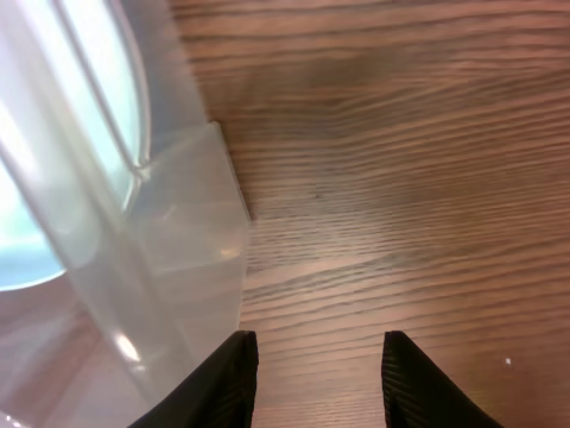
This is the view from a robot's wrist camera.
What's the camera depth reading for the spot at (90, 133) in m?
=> 0.193 m or so.
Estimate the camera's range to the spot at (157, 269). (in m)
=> I'd estimate 0.231 m.
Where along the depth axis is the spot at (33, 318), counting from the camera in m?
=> 0.251 m.
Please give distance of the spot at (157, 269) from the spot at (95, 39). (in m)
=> Best guess: 0.123 m.
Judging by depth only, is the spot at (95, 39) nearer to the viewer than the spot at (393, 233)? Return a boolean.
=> true
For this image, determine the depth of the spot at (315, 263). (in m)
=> 0.225 m.
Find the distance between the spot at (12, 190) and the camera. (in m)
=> Maybe 0.203 m.
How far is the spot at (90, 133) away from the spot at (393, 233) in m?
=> Best guess: 0.164 m.
